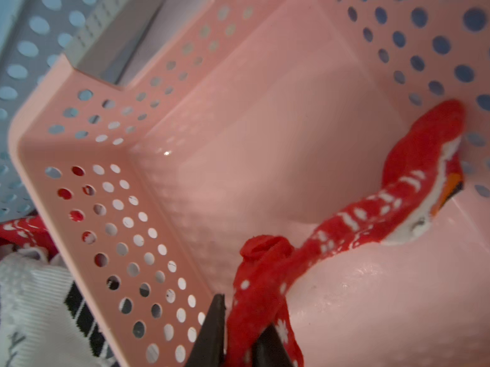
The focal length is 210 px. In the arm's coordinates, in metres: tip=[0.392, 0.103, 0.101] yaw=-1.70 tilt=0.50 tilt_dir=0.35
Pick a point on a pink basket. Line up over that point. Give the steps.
Pink basket: pixel (250, 133)
Going straight down, the gripper lands at: (258, 250)
Offset right in the picture ≈ -0.007 m
Offset up in the picture ≈ 0.088 m
Picture right, in the arm's axes = (cos(yaw), sin(yaw)) = (cos(-1.70), sin(-1.70)) = (-0.129, -0.992)
Picture up, in the arm's axes = (-sin(yaw), cos(yaw)) = (0.992, -0.129)
Move = offset right × picture right + offset up × picture up = -0.007 × (-0.129, -0.992) + 0.088 × (0.992, -0.129) = (0.088, -0.004) m
Target = tip + move = (0.392, 0.103) + (0.088, -0.004) = (0.480, 0.099) m
Distance to move = √(0.088² + (-0.004)²) = 0.088 m
Already lined up (within 0.02 m)? 0.088 ≥ 0.02, so no
